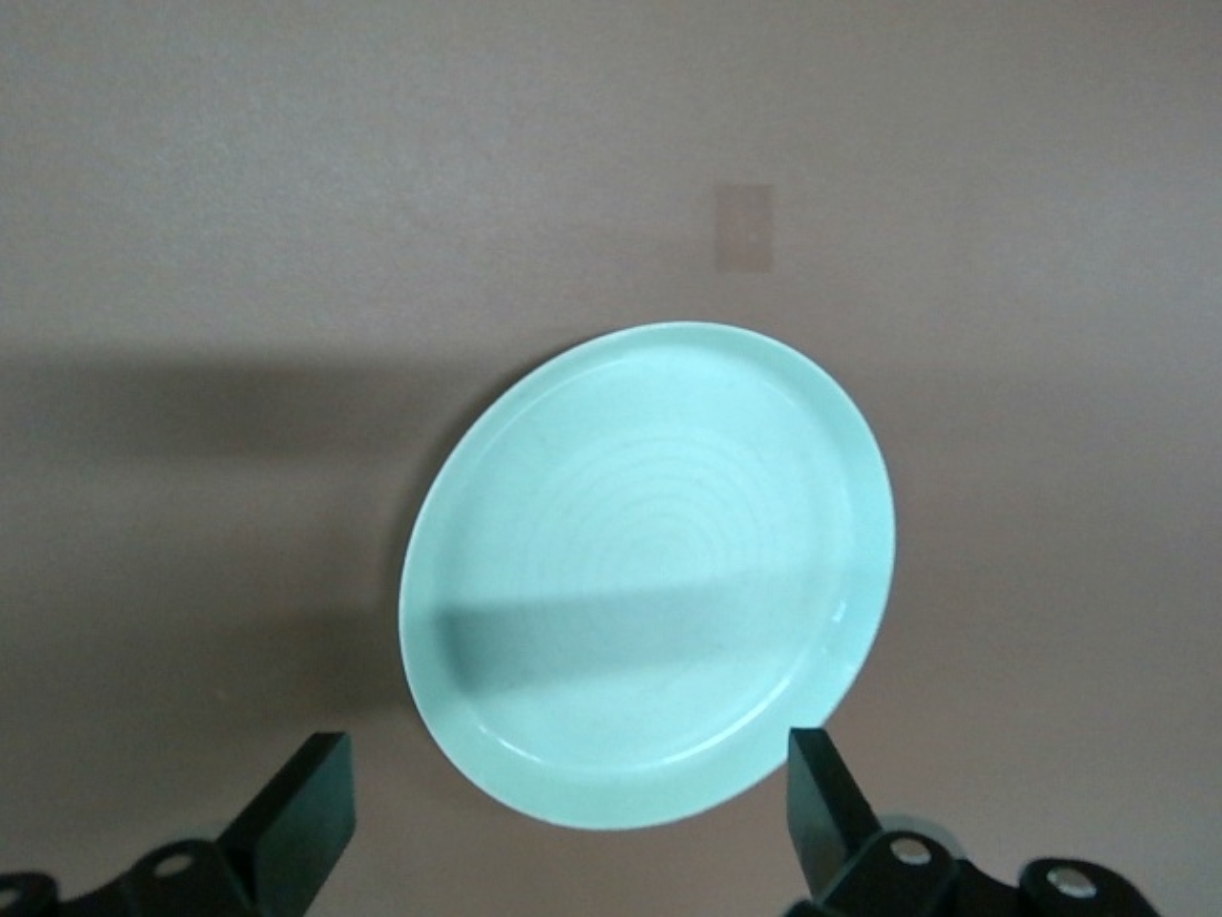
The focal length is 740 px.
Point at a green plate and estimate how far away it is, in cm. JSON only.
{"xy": [652, 553], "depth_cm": 26.8}
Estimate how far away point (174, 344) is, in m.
0.203
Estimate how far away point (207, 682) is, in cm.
22.4
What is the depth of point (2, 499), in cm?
19.7
